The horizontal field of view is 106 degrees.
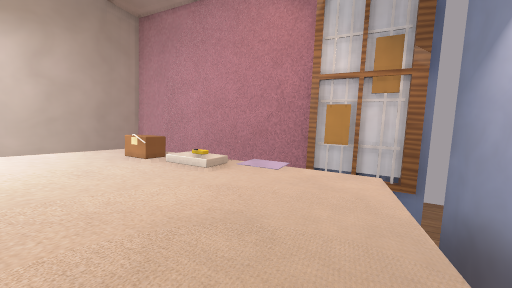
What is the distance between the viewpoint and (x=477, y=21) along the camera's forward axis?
1209mm

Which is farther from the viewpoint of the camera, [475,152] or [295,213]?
[475,152]

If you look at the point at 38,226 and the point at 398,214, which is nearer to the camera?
the point at 38,226

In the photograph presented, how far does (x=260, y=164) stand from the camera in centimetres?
126.1

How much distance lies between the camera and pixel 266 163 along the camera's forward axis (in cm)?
130.9

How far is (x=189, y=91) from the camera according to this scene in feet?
7.357

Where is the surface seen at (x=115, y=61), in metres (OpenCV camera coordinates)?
(-1.684, -0.989, 2.325)

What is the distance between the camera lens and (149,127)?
2552mm

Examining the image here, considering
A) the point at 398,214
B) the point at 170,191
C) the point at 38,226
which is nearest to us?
the point at 38,226

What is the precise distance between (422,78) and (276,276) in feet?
5.310

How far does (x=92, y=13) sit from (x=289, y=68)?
221.0 centimetres

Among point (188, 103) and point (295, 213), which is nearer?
point (295, 213)

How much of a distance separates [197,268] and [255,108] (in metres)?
1.687

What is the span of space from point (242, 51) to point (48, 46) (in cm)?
179.8

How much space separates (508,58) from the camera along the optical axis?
3.111 ft

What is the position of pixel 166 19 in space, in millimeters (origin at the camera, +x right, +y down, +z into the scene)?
(-1079, -1501, 2338)

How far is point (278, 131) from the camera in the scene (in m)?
1.819

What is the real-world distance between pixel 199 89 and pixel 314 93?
127.5cm

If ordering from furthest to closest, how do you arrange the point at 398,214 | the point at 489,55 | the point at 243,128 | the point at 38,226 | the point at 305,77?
the point at 243,128, the point at 305,77, the point at 489,55, the point at 398,214, the point at 38,226

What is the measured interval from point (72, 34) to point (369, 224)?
2.895m

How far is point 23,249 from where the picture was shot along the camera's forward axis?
33.9 centimetres

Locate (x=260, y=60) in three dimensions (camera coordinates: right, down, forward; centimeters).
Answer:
(4.3, -80.1, 186.1)

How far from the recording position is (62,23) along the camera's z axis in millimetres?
1877
